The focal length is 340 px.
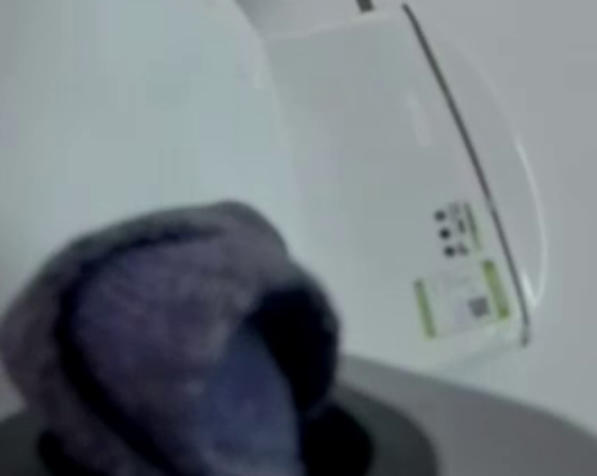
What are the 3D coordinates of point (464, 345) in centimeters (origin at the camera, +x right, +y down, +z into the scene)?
(13.8, 9.0, 28.6)

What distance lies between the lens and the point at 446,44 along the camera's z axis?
0.333 m

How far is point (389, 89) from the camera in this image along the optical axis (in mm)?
335

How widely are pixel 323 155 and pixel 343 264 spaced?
0.107 meters

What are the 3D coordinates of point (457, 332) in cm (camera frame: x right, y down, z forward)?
(13.3, 7.9, 29.0)

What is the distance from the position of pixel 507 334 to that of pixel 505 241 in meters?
0.077

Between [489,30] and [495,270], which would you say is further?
[489,30]

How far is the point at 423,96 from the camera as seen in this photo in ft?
1.079

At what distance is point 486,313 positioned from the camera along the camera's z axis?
0.287 m

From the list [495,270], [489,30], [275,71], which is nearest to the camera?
[495,270]

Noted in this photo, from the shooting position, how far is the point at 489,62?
0.577 metres

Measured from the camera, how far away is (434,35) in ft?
1.098

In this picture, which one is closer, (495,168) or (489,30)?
(495,168)

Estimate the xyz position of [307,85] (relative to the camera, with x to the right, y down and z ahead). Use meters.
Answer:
(0.015, -0.162, 0.349)

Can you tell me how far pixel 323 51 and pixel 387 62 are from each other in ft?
0.230

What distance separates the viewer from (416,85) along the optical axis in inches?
13.03

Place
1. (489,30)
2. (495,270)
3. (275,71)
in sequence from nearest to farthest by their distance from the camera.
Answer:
(495,270), (275,71), (489,30)

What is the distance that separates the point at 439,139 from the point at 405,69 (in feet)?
0.269

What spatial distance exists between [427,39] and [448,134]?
110 millimetres

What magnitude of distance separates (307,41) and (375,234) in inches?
8.81

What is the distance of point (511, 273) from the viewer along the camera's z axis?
0.288 metres

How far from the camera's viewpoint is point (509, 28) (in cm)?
56.4
